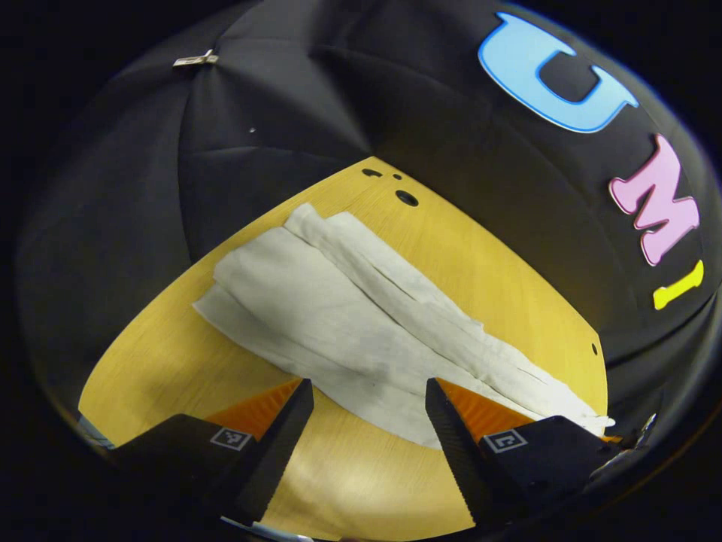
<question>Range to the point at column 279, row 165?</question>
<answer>0.531 m</answer>
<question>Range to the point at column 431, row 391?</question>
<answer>0.123 m</answer>
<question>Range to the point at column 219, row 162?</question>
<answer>0.445 m</answer>
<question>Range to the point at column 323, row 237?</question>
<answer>0.289 m</answer>
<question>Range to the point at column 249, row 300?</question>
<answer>0.194 m</answer>
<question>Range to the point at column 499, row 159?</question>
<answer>0.401 m</answer>
